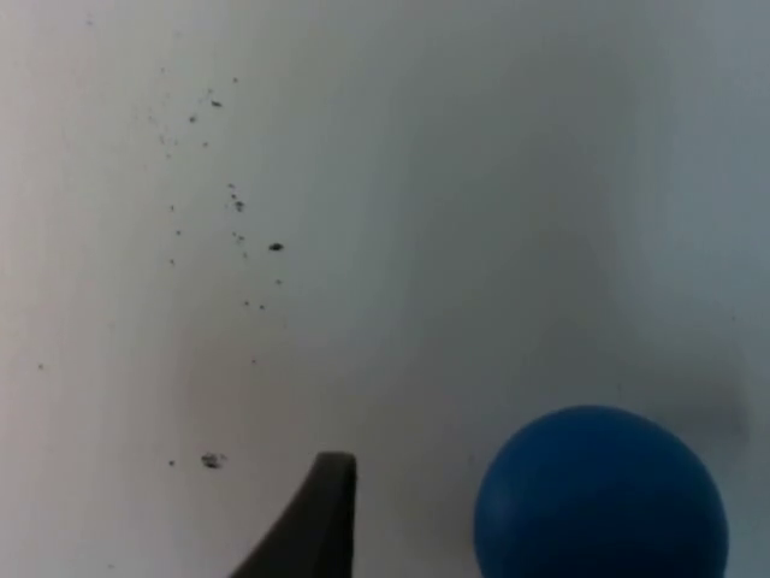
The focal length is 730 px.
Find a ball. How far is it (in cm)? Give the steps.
Location: (594, 493)
Edges: (479, 492), (717, 492)
Size in pixels = 717 - 479 = 238 px
Actual size ≈ 4.1 cm
Distance from the camera = focal length · actual size / size in pixels = 730 · 4.1 / 238 = 12.6 cm
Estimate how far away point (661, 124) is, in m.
0.151
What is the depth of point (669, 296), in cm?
15.4
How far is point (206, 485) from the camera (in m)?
0.165
